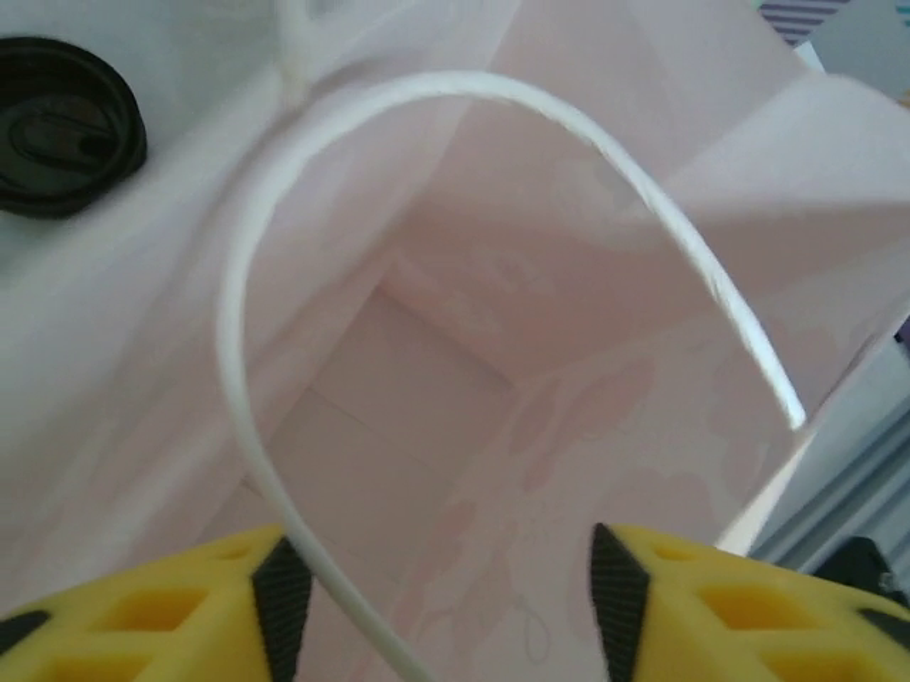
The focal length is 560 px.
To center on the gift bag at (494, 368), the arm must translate right.
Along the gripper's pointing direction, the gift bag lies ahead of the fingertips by 241 mm.
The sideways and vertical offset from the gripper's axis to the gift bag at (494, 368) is 29 mm to the right and 96 mm down.
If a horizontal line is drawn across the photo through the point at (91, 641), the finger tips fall above it.
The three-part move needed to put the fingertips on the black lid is 197 mm to the left, 50 mm up and 244 mm forward.
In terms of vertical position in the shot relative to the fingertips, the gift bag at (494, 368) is further up.
